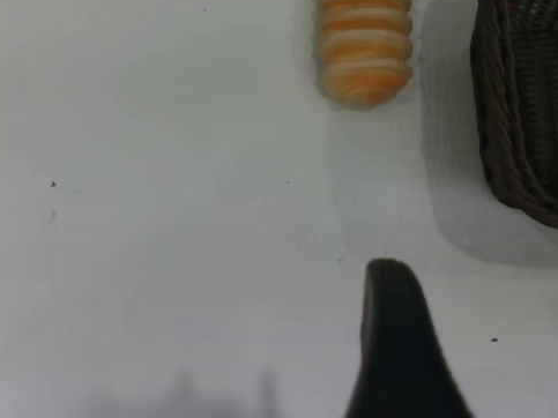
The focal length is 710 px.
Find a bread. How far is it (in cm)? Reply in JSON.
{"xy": [365, 49], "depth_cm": 46.8}
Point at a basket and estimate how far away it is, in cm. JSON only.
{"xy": [544, 37], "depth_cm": 51.2}
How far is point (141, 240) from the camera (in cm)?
45.7
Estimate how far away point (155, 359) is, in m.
0.433
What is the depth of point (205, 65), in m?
0.500
